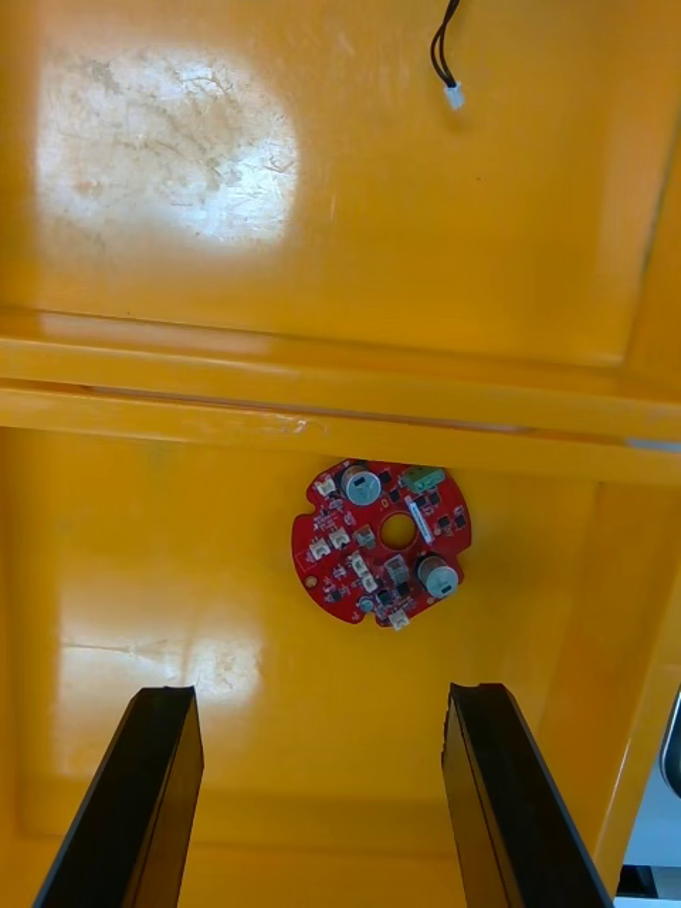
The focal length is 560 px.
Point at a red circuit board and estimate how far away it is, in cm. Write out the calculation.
Pixel: (446, 518)
Edge pixels: (293, 533), (458, 552)
Span in pixels = √((458 − 293)² + (552 − 533)²) = 166 px
True span ≈ 8.6 cm
Distance from the camera = focal length × true span ÷ span in pixels = 560 × 8.6 ÷ 166 = 29.0 cm
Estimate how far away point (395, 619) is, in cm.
28.2
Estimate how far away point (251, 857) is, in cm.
33.5
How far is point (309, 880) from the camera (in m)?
0.329
